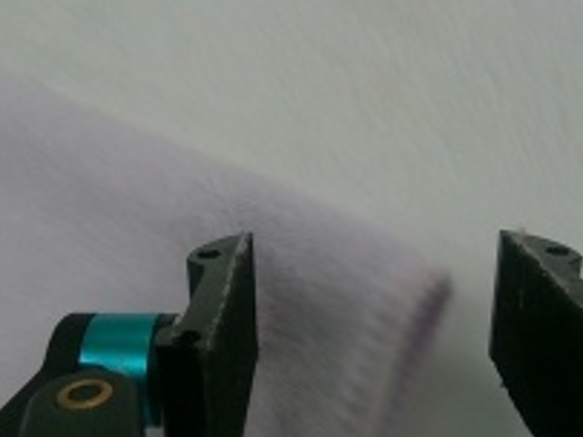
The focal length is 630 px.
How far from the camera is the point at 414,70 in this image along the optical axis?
0.15 m

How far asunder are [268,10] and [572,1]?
3.15 inches

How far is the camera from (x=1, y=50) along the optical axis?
0.558 ft

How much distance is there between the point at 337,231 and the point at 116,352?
0.06 metres

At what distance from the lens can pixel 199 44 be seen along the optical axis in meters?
0.17

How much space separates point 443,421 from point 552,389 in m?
0.04

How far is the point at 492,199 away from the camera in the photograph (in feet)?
0.44

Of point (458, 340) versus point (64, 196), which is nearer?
point (458, 340)

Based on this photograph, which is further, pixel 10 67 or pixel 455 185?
pixel 10 67

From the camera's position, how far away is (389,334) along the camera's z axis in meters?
0.12

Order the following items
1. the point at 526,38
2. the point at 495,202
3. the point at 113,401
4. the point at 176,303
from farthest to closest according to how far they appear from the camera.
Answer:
the point at 526,38, the point at 495,202, the point at 176,303, the point at 113,401

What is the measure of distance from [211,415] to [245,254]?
0.03 metres

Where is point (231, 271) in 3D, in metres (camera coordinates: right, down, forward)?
(-0.008, 0.008, 0.088)

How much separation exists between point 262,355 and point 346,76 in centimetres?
7.9

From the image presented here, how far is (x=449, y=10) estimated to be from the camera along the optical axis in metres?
0.17

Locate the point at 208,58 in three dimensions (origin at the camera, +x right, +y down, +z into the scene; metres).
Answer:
(-0.021, -0.040, 0.163)

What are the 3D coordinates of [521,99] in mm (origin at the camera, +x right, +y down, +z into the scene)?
(55, -28, 148)

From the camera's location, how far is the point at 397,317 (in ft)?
0.40

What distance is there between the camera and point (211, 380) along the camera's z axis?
7.0 cm

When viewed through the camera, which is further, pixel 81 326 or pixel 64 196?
pixel 64 196

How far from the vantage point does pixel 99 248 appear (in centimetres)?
13.5

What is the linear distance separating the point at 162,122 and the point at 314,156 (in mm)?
38

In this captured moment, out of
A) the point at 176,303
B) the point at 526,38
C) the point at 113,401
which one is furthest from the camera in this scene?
the point at 526,38
